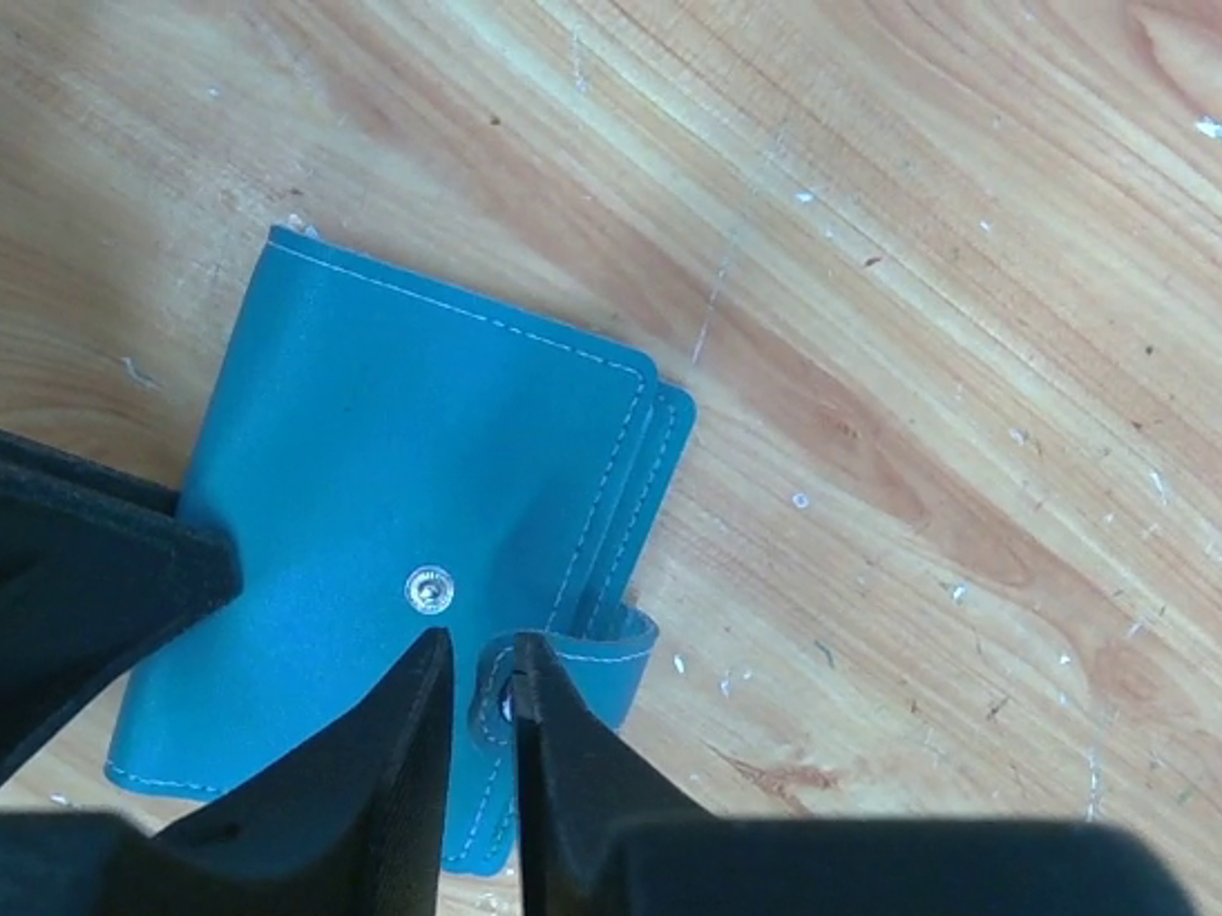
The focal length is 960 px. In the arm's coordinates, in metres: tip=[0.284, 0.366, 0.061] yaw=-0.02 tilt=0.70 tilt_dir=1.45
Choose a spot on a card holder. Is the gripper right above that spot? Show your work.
Card holder: at (443, 441)
Where the gripper would land: (478, 614)
Gap right in the picture ≈ -0.006 m
Gap up in the picture ≈ 0.031 m
Picture right, in the arm's axes = (cos(yaw), sin(yaw)) = (cos(-0.02), sin(-0.02)) = (1.000, -0.020)
Picture up, in the arm's axes = (-sin(yaw), cos(yaw)) = (0.020, 1.000)
Move = gap right × picture right + gap up × picture up = -0.006 × (1.000, -0.020) + 0.031 × (0.020, 1.000) = (-0.005, 0.031) m
Goal = tip + move = (0.284, 0.366) + (-0.005, 0.031) = (0.279, 0.397) m
Length of the move = √((-0.005)² + 0.031²) = 0.031 m
Lined up (within 0.02 m)? 0.031 ≥ 0.02, so no
